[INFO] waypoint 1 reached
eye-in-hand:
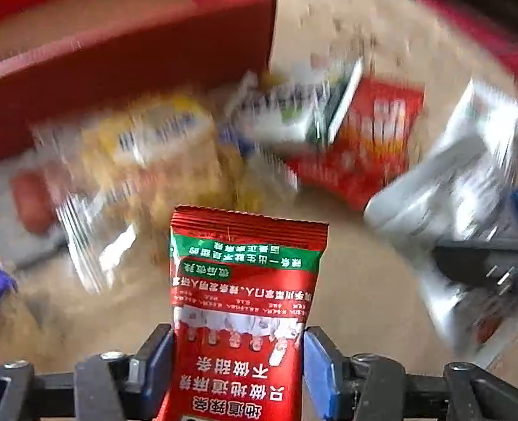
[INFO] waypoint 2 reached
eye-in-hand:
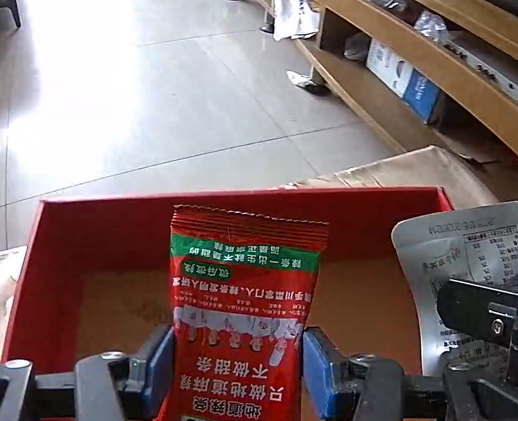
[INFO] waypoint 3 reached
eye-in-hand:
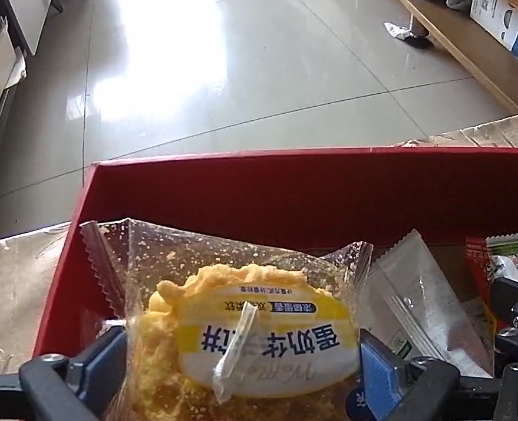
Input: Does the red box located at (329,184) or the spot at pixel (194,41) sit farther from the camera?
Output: the spot at pixel (194,41)
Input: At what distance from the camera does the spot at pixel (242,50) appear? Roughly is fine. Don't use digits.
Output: nine hundred forty-one millimetres
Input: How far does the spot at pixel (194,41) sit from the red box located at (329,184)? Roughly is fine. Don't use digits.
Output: eight hundred eighty-eight millimetres
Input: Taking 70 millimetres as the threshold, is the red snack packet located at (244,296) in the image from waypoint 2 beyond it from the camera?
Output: yes
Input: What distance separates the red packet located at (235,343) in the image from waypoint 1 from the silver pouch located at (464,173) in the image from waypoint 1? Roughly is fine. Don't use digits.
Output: one hundred ten millimetres
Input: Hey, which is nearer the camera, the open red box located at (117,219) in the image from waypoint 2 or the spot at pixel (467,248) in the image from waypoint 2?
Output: the spot at pixel (467,248) in the image from waypoint 2
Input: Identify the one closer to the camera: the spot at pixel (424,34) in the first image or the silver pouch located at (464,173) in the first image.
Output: the silver pouch located at (464,173) in the first image
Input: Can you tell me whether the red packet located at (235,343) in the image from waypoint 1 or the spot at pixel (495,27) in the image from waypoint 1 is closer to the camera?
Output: the red packet located at (235,343) in the image from waypoint 1
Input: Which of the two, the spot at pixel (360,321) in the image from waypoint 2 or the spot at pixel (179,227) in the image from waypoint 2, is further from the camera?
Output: the spot at pixel (360,321) in the image from waypoint 2
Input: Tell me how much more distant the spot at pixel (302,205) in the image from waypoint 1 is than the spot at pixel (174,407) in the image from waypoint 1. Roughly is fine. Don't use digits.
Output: one hundred nine millimetres
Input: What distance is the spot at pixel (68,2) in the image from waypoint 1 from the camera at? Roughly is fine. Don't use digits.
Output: three hundred twenty-four millimetres
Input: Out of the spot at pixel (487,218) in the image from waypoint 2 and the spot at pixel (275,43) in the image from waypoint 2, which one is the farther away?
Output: the spot at pixel (275,43) in the image from waypoint 2
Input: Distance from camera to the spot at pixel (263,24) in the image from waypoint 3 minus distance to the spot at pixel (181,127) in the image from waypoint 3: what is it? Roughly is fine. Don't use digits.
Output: two hundred forty-two millimetres
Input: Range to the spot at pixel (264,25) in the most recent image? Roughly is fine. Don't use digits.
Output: one thousand fourteen millimetres
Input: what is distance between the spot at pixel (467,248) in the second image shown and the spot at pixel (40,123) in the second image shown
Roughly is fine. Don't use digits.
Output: nine hundred seventy-three millimetres
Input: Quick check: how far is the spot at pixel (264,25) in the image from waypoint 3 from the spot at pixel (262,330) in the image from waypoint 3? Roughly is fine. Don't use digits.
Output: one thousand sixteen millimetres
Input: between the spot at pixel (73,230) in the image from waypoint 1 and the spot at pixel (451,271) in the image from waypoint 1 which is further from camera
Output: the spot at pixel (73,230) in the image from waypoint 1
